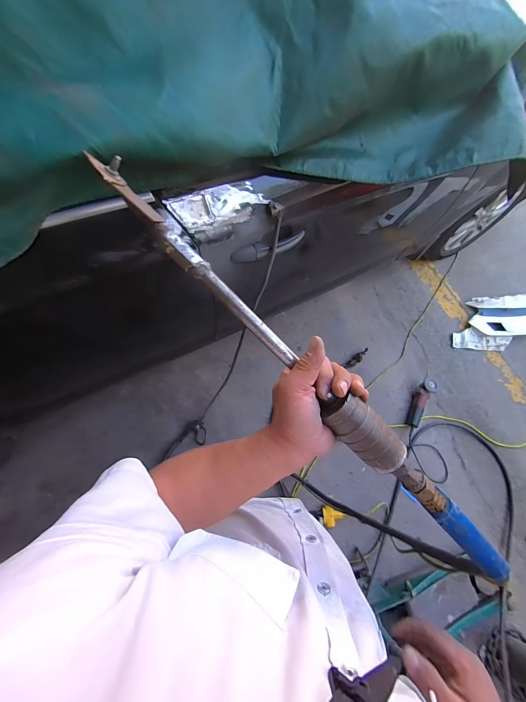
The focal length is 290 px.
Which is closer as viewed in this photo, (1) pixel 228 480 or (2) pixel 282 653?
(2) pixel 282 653

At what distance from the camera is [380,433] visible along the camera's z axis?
30.2 cm

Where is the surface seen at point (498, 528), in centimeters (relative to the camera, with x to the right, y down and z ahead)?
(104.6, 78.5, 127.8)

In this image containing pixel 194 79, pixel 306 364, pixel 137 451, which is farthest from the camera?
pixel 137 451

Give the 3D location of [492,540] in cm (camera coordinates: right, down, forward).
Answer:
(99.0, 81.4, 124.1)

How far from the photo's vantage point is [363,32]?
0.539 m

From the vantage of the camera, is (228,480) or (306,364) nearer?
(306,364)

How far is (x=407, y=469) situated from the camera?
326 millimetres

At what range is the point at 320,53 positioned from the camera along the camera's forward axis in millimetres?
555

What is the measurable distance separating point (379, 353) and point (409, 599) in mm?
1023

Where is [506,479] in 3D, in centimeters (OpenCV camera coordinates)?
(114.7, 60.7, 135.9)

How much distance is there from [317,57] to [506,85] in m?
0.493

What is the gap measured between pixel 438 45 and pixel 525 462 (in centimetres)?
166.4

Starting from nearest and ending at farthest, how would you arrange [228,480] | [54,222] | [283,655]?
[283,655] → [228,480] → [54,222]

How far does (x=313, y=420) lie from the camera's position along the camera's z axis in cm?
28.3

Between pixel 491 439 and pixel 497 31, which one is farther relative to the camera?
pixel 491 439

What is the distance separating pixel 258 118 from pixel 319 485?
1.358 metres

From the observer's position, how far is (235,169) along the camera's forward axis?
704mm

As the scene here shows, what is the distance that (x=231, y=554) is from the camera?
23.5 cm

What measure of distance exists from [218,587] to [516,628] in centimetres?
169.0

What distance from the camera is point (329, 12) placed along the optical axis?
1.736 feet

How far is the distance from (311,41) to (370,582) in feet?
5.334

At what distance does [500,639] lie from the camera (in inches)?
43.41
